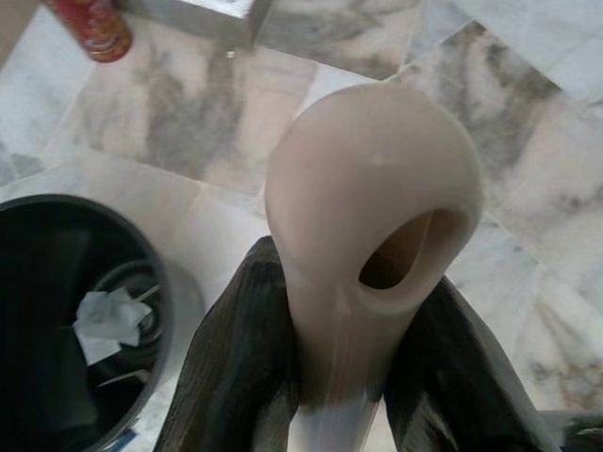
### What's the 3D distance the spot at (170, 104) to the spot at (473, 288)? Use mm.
684 mm

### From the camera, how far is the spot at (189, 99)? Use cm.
77.2 cm

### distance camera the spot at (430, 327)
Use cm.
6.2 cm

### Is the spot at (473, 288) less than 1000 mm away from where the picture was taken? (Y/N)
Y

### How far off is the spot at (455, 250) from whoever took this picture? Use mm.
61 mm

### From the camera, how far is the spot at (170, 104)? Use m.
0.770 m

